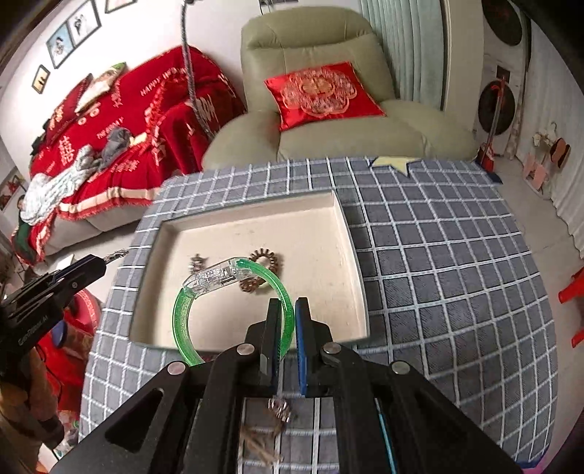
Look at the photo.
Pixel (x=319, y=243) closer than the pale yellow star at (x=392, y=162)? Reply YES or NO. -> YES
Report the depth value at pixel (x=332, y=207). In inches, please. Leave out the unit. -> 13.2
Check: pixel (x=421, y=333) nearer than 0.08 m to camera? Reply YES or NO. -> NO
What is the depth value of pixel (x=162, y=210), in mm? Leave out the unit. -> 415
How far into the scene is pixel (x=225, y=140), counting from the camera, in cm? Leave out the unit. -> 68.4
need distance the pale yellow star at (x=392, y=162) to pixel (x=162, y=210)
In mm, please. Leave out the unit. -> 479
